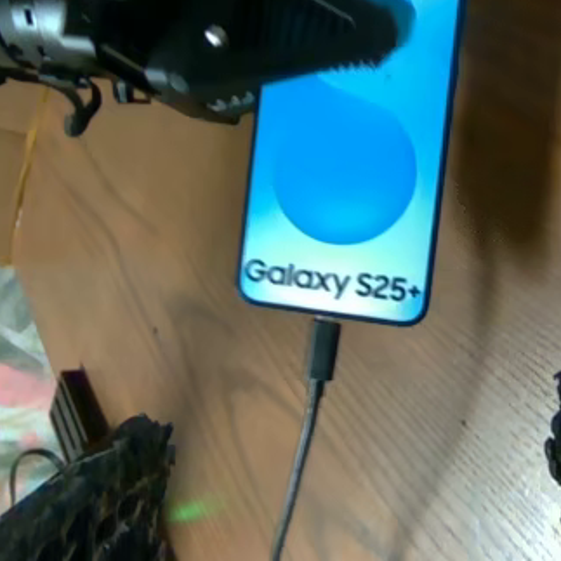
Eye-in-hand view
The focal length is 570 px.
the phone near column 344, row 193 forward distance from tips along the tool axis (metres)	0.120
